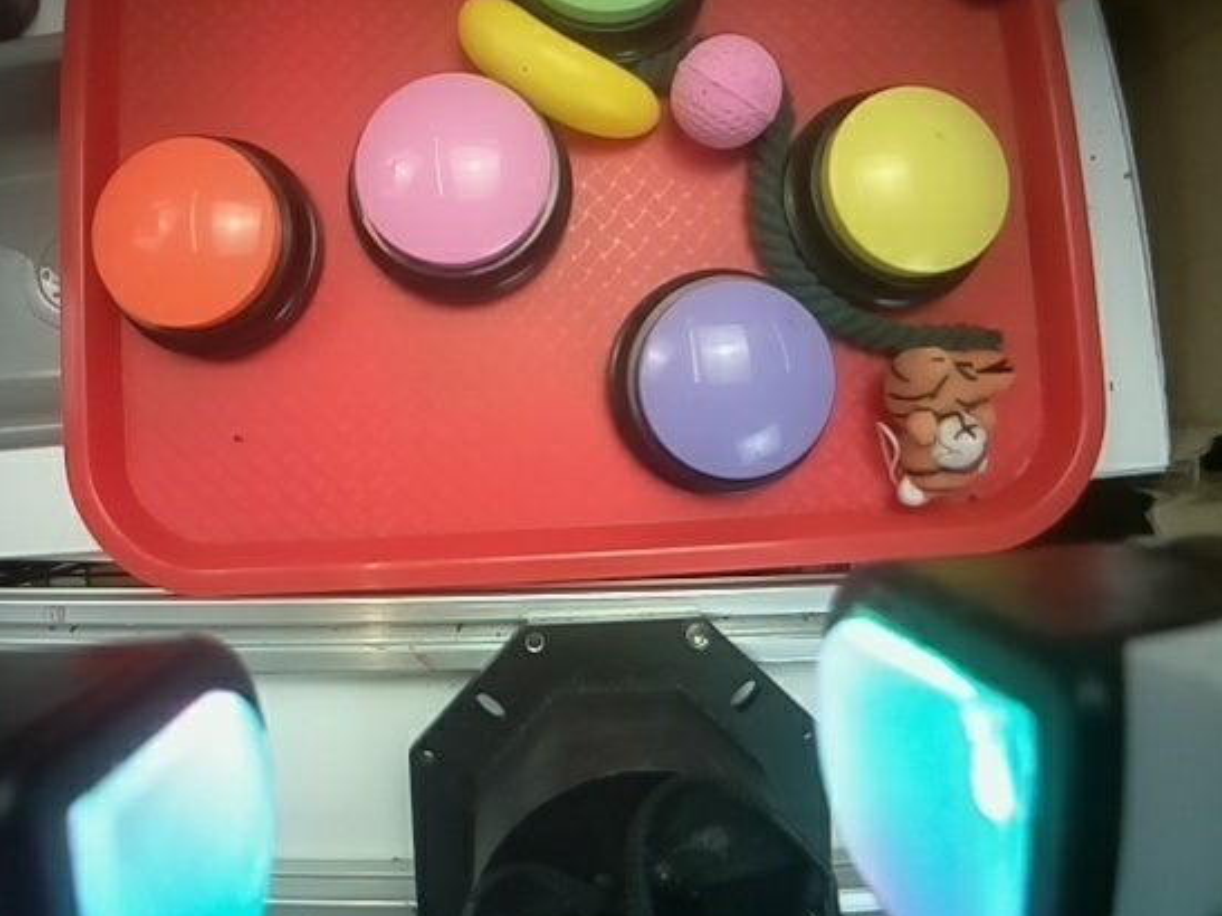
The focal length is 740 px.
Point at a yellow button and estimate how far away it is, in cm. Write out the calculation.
Location: (912, 168)
Endpoints: (820, 182), (1008, 182)
Size in pixels = 1008 - 820 = 188 px
Physical size ≈ 7.1 cm
Depth = focal length · physical size / size in pixels = 740 · 7.1 / 188 = 27.9 cm
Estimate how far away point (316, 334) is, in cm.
30.0
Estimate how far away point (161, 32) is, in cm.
29.9
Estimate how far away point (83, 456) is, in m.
0.287
